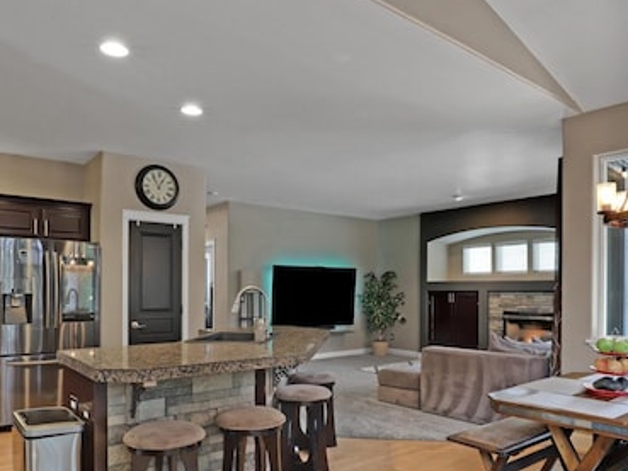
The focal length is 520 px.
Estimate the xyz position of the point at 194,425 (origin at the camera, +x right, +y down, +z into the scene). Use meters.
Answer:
(-0.62, 0.99, 2.63)

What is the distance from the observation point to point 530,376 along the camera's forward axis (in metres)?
4.75

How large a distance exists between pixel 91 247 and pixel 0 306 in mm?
959

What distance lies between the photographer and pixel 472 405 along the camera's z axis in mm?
4987

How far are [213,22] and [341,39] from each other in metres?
0.72

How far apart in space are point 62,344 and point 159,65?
9.68 ft

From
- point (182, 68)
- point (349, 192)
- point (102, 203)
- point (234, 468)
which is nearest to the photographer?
point (234, 468)

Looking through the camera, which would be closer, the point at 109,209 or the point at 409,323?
the point at 109,209

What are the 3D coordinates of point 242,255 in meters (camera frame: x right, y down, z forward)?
(-1.21, 0.37, 8.88)

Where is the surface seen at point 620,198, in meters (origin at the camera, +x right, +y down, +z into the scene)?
(1.81, -0.21, 3.07)

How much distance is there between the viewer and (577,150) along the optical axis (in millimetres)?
4357

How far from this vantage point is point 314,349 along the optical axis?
126 inches

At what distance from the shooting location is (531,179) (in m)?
6.97

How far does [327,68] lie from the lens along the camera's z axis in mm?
3541

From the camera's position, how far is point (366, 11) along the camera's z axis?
2.85 metres

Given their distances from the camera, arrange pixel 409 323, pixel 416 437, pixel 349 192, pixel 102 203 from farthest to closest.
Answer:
pixel 409 323 > pixel 349 192 > pixel 102 203 > pixel 416 437

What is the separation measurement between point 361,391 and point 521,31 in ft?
14.4

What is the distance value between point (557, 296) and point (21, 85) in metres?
4.55

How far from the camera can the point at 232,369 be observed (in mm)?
2681

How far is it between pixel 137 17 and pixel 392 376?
4327 millimetres

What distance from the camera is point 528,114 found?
14.4 ft

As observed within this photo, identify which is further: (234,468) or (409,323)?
(409,323)

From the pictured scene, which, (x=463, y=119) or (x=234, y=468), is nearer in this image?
(x=234, y=468)
